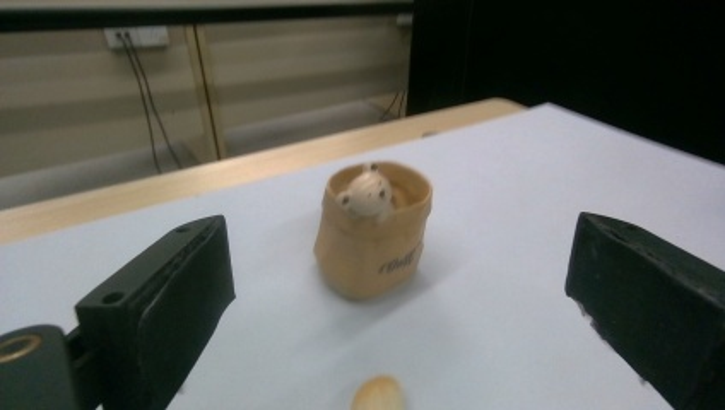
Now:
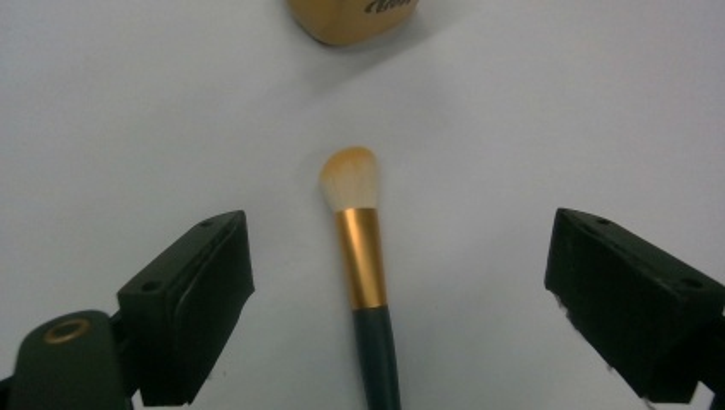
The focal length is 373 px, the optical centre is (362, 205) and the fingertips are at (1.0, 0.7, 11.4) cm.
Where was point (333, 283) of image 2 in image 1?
out of view
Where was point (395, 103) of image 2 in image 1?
[412, 338]
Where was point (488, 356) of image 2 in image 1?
out of view
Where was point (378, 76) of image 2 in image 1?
[395, 319]
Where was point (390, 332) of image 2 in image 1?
out of view
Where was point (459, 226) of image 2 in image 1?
out of view
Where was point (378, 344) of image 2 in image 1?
out of view
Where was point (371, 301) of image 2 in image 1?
out of view
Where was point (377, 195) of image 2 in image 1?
out of view
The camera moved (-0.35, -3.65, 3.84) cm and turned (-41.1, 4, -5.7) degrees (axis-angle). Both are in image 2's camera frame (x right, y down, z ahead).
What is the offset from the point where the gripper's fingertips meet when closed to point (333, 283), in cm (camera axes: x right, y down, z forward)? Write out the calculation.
In image 1: out of view, so can't triangulate
Depth ≈ 18.1 cm
Right of the camera = (x - centre x) × depth / focal length = (333 - 362) × 18.1 / 373 = -1.4 cm
Down from the camera = (y - centre y) × depth / focal length = (283 - 205) × 18.1 / 373 = 3.8 cm
From the fingertips = (right, down, depth) - fingertips = (-1.4, 3.8, 18.1) - (1.0, 0.7, 11.4) = (-2.4, 3.1, 6.7) cm
If I closed now, would that point be between the fingertips? no
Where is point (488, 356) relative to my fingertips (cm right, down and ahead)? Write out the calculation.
In image 1: out of view, so can't triangulate
Depth ≈ 18.6 cm
Right of the camera = (x - centre x) × depth / focal length = (488 - 362) × 18.6 / 373 = 6.3 cm
Down from the camera = (y - centre y) × depth / focal length = (356 - 205) × 18.6 / 373 = 7.5 cm
From the fingertips = (right, down, depth) - fingertips = (6.3, 7.5, 18.6) - (1.0, 0.7, 11.4) = (5.3, 6.8, 7.2) cm
If I closed now, would that point be between the fingertips? no
